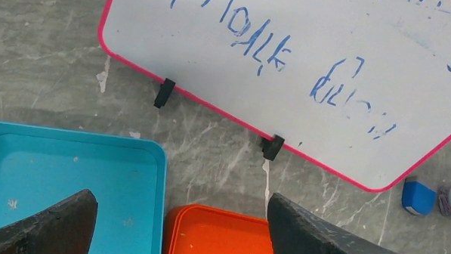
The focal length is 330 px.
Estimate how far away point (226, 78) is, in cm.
37.3
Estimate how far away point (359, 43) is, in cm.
33.3
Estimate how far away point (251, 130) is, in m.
0.410
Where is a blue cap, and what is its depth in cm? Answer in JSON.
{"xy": [417, 196], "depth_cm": 48.7}
